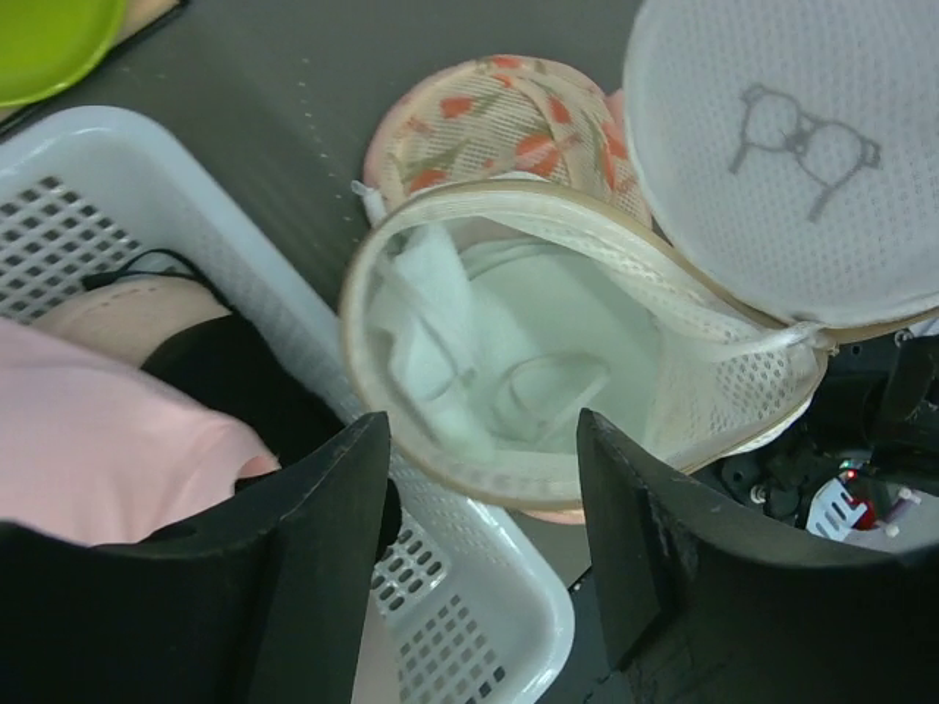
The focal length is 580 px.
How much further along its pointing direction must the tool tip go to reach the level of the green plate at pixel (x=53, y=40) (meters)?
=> 0.257 m.
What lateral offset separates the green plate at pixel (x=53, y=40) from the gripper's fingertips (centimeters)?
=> Left by 24.2 cm.
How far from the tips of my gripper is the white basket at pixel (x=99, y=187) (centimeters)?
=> 24.1 cm.
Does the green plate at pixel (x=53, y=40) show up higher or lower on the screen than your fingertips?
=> Higher.
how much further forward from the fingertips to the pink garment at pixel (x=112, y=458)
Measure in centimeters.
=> 2.5 cm.
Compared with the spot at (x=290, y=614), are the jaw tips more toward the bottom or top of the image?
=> Top.
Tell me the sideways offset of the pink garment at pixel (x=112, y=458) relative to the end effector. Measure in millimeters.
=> Left by 139 mm.
